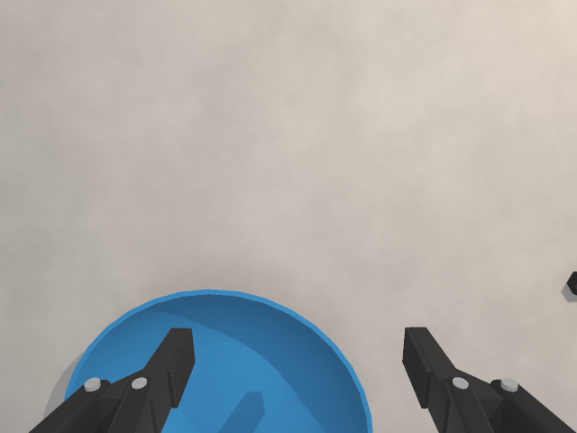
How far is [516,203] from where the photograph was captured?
10.06 inches

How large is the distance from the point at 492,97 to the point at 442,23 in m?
0.059

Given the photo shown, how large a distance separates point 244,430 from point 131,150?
0.721ft

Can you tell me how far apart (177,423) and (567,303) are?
0.966 ft

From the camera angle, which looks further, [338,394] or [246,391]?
[246,391]

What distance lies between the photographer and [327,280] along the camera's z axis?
0.872 ft

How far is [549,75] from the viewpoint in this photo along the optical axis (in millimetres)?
245

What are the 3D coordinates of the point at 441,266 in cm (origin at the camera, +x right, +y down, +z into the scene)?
(10.7, 3.5, 26.2)

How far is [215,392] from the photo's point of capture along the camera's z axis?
274 millimetres

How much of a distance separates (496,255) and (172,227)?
0.228m

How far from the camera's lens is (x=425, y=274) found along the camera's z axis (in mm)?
263

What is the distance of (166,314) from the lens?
24.3cm

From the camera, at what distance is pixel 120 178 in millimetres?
261

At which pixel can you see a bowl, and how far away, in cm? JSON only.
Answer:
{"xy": [236, 365], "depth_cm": 27.1}

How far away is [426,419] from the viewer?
0.276 meters

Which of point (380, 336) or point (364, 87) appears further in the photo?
point (380, 336)

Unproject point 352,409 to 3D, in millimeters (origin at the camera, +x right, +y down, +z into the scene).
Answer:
(40, 123, 237)
